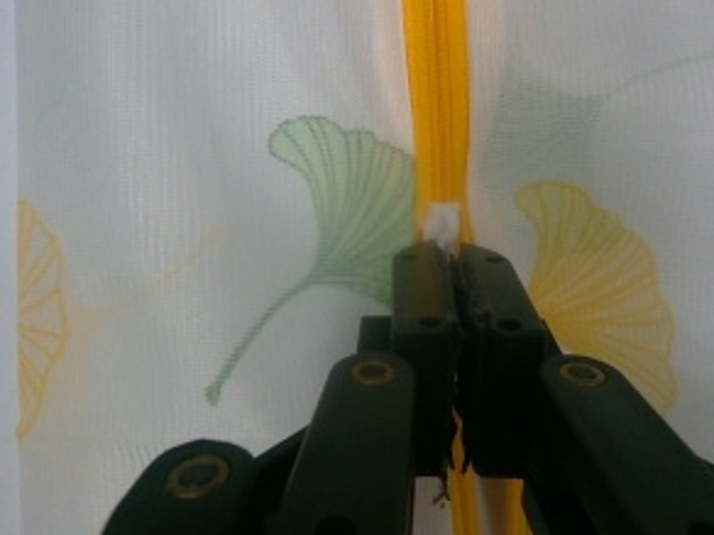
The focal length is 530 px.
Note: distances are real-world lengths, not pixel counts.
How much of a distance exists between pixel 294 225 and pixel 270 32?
4.7 centimetres

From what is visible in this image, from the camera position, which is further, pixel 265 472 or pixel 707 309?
pixel 707 309

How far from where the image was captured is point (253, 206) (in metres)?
0.127

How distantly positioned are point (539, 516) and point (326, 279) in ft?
0.199

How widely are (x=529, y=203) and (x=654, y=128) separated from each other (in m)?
0.038

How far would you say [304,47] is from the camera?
0.408 feet

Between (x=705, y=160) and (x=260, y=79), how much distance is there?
107 mm

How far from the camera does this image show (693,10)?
11.8cm

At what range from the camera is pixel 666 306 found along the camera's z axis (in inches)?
4.79

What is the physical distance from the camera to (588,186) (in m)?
0.125

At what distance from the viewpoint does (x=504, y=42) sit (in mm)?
108

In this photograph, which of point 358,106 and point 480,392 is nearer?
point 480,392

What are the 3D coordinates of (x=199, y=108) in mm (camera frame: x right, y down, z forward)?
(-36, -37, 125)

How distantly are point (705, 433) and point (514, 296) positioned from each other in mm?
79

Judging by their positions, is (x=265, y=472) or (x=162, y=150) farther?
(x=162, y=150)

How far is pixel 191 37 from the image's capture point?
122mm

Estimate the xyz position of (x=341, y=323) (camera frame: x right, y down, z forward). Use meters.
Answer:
(-0.003, 0.012, 0.113)

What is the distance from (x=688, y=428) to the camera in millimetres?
120

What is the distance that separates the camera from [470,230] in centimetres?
10.9

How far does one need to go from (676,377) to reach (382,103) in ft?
0.304

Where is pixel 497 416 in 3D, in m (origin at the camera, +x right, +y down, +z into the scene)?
(0.021, 0.022, 0.077)
